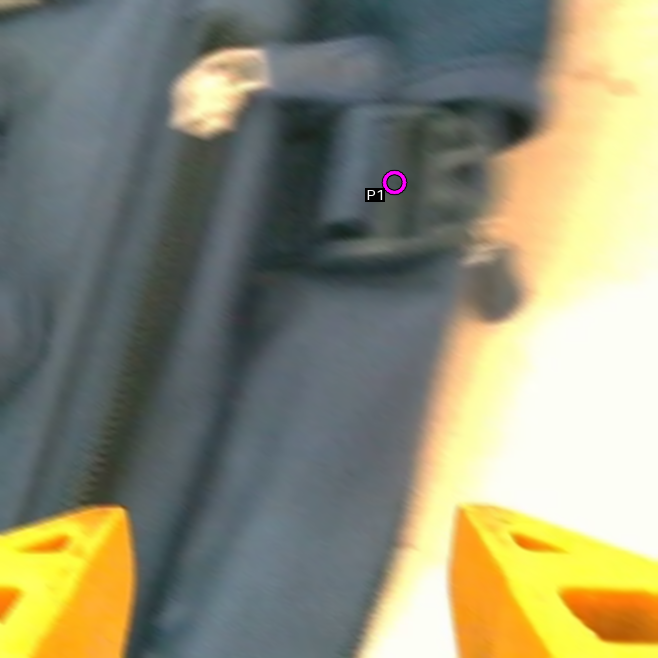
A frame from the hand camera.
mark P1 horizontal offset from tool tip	right 0.8in
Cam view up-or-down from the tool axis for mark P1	up
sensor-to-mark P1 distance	5.7in
